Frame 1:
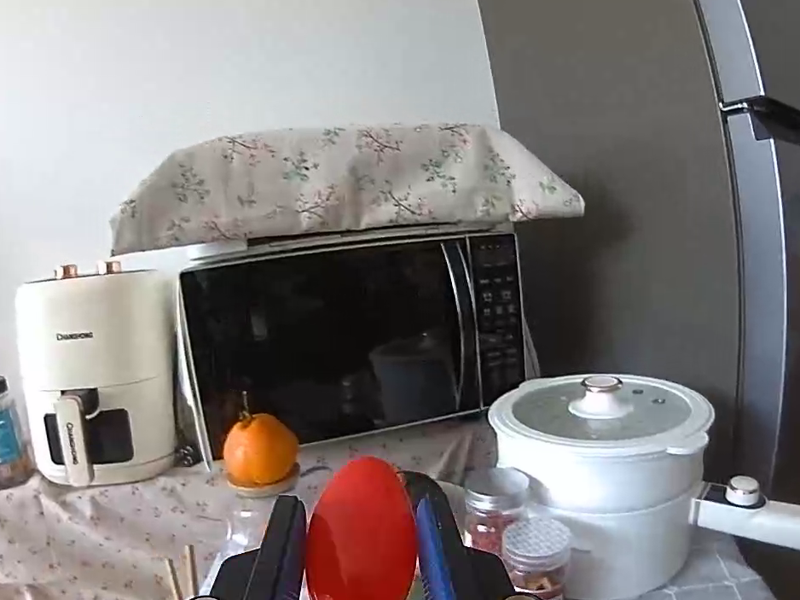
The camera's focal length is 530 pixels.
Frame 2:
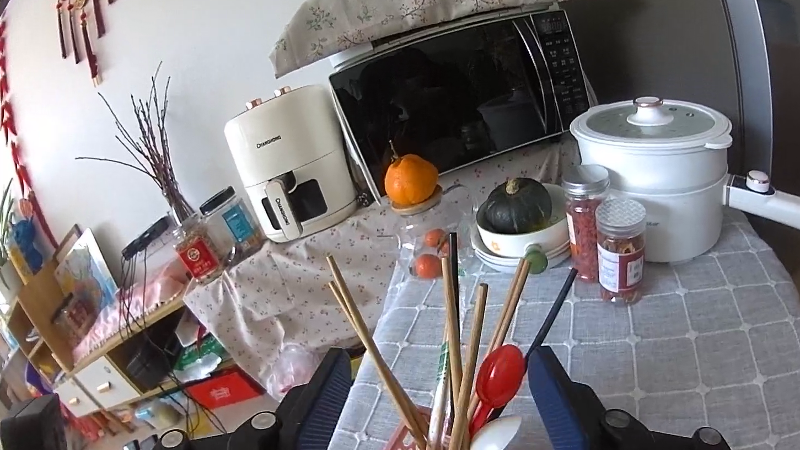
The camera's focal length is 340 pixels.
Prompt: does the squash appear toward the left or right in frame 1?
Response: left

